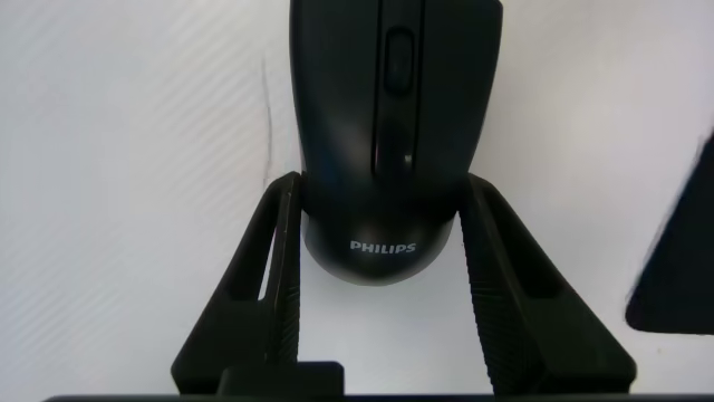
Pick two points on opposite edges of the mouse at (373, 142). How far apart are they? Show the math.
Real size ≈ 5.2 cm
Edges: (300, 142), (478, 142)
Size in the image = 478 - 300 = 178 px
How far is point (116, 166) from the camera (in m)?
0.163
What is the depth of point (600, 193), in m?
0.183
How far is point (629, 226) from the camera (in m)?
0.191
